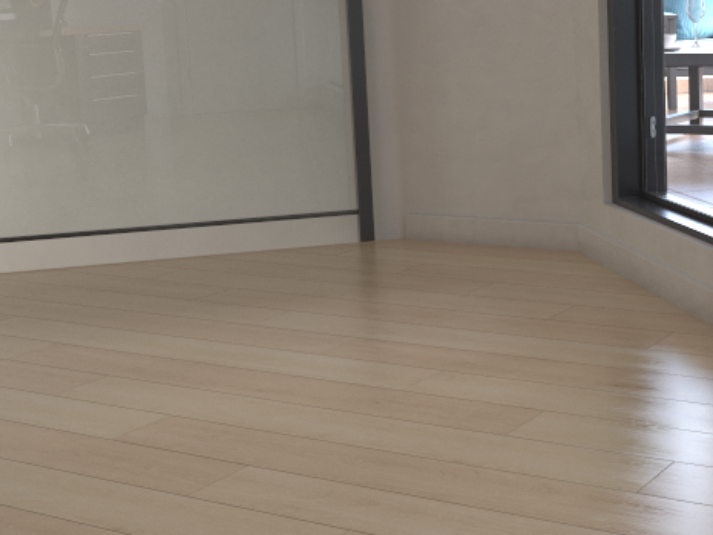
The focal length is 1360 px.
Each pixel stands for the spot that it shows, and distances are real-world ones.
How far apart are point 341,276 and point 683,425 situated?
6.05ft

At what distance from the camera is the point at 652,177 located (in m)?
4.31

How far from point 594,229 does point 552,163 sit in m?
0.30

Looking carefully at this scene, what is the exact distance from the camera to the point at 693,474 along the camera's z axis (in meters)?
2.51

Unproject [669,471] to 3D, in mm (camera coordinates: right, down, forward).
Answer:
(588, 384, 2538)

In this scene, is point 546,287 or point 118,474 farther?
point 546,287

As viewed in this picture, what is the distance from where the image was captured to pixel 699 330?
11.5ft

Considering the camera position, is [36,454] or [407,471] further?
[36,454]

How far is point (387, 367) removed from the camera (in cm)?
337

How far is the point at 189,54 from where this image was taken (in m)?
4.84

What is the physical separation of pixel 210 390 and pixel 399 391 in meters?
0.46

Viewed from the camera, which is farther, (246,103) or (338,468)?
(246,103)

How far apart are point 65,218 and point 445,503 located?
2753 mm

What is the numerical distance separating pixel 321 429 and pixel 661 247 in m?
1.43

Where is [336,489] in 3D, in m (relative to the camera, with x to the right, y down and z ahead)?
(-0.03, 0.41, 2.57)

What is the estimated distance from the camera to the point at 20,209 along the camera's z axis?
485cm

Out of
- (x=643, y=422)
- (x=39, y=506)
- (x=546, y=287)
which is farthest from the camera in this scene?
(x=546, y=287)

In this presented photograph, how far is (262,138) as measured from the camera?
4.94 meters

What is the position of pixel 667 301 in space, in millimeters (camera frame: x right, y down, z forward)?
(893, 98, 3854)

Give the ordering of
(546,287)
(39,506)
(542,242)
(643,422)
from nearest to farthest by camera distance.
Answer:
(39,506)
(643,422)
(546,287)
(542,242)

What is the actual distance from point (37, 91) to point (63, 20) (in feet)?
0.85

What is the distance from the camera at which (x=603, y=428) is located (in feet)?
9.20

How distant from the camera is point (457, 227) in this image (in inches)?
193
